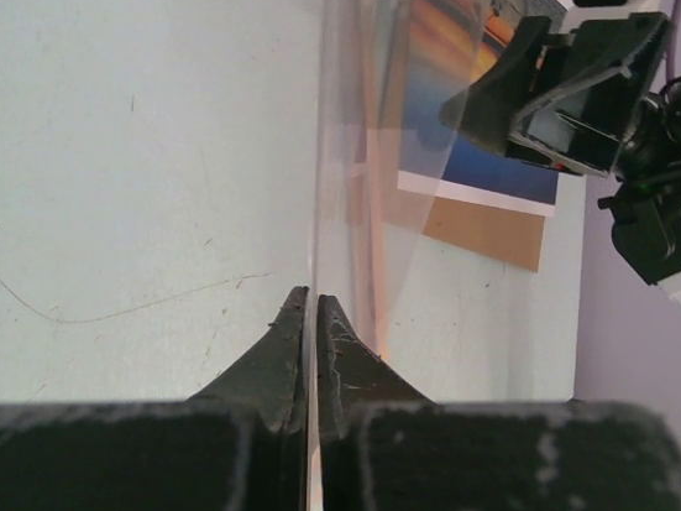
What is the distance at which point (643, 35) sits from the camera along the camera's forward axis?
12.23 inches

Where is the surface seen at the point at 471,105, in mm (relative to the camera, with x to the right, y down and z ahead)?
(85, -97, 346)

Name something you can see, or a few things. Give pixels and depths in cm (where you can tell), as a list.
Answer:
- backing board [482, 231]: 60.3 cm
- clear sheet [342, 129]

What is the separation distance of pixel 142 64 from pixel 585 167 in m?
0.263

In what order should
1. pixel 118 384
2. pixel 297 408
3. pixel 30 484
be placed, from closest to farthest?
1. pixel 30 484
2. pixel 297 408
3. pixel 118 384

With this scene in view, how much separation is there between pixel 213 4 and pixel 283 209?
0.135 m

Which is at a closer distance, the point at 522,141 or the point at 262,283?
the point at 522,141

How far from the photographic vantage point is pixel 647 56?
0.314 meters

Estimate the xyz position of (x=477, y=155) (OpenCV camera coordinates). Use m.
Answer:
(0.147, -0.108, 0.575)

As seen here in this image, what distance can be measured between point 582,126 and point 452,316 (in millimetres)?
291

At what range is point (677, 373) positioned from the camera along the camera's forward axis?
2.903 feet

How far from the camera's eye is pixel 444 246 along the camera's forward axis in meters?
0.542

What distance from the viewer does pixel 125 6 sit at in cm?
26.5

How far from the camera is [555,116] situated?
12.02 inches

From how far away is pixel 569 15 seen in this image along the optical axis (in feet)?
1.252

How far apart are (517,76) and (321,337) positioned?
316 millimetres

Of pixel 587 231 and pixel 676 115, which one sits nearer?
pixel 676 115

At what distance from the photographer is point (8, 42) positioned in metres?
0.226
